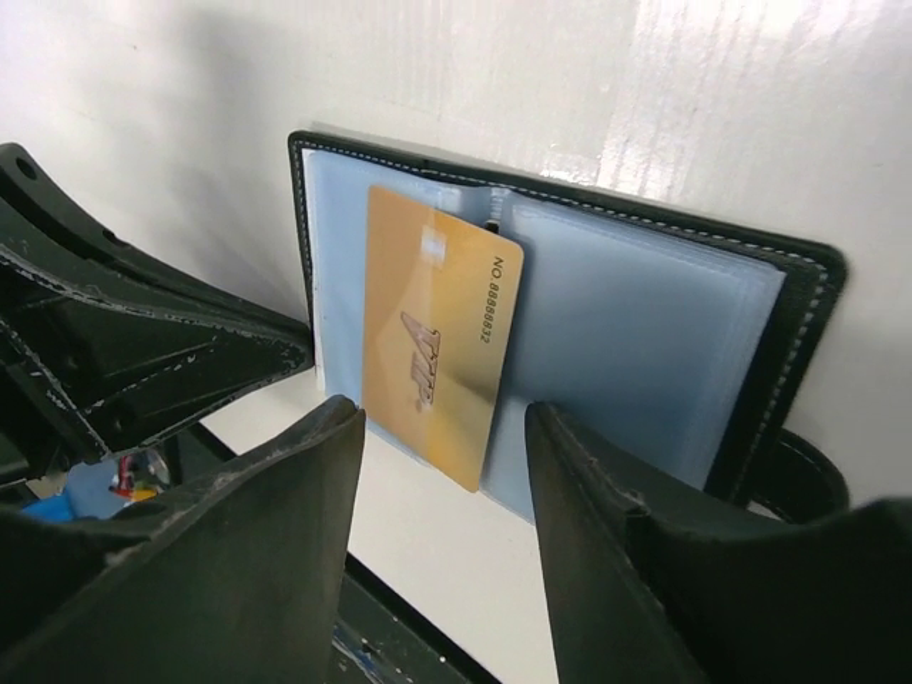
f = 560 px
The estimated depth of the black stitched card holder @ <627, 335> from the camera is 126 millimetres.
To reach the black stitched card holder @ <627, 335>, the hand has to go right.
The distance from the fingertips to the glossy tan-gold card @ <436, 349> is 20 millimetres.
